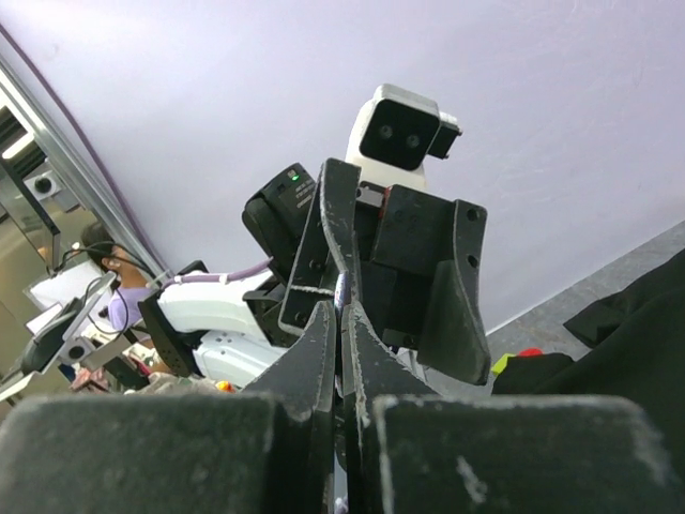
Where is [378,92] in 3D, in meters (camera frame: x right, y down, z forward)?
(0.022, -0.100, 0.281)

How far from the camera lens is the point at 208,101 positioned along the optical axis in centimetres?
71.7

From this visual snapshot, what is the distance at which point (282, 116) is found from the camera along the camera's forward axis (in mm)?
717

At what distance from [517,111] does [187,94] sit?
19.92 inches

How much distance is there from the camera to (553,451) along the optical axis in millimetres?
32

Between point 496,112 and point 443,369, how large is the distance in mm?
576

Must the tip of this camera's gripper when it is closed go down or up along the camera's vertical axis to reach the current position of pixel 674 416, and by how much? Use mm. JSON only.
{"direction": "down", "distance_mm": 119}

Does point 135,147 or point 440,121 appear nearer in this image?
point 440,121

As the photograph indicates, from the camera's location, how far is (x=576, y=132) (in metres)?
0.701

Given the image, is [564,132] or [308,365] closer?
[308,365]

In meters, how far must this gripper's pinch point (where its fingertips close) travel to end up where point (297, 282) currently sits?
0.108

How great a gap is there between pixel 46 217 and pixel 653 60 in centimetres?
88.2

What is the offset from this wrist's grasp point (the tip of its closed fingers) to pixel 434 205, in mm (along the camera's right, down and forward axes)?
(57, -49, 135)

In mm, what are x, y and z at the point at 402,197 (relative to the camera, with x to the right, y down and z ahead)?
(37, -36, 280)

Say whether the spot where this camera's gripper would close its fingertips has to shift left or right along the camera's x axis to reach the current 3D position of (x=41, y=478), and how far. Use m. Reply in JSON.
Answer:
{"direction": "left", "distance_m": 0.020}

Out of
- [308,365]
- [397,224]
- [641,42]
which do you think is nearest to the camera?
[308,365]

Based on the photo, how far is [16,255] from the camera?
4.789 metres

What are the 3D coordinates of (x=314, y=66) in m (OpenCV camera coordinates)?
(-0.042, -0.286, 0.695)

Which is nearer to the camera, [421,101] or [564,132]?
[421,101]

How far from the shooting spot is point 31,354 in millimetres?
640

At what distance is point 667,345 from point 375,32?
548 millimetres

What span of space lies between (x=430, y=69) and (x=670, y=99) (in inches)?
14.17

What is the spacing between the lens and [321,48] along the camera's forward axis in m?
0.688

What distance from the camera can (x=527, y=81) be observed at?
685 millimetres

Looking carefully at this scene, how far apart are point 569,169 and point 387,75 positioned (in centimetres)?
31.8

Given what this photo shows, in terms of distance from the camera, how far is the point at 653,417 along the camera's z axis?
15.82 inches

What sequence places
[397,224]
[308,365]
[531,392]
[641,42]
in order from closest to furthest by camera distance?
[308,365] → [397,224] → [531,392] → [641,42]
